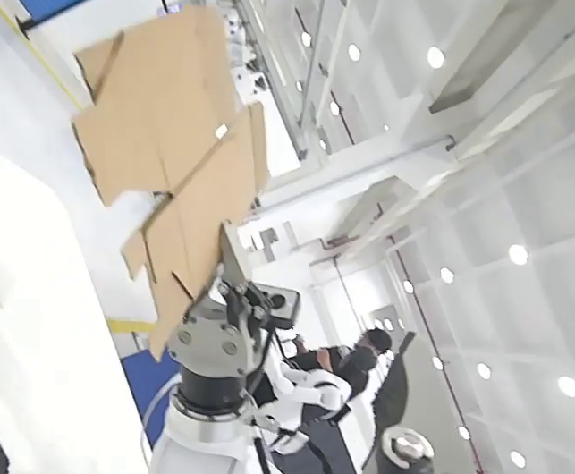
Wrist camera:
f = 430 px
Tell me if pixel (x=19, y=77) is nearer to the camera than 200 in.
yes
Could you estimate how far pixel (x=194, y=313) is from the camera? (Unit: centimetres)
32.4 cm.
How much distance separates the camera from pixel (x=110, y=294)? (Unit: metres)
I'd estimate 2.827 m.
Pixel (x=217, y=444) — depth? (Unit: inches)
Around 12.8 in.
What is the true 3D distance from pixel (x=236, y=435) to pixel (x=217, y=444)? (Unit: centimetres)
My estimate is 1.7 cm.
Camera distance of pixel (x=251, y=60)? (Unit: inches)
The depth is 290.9 in.
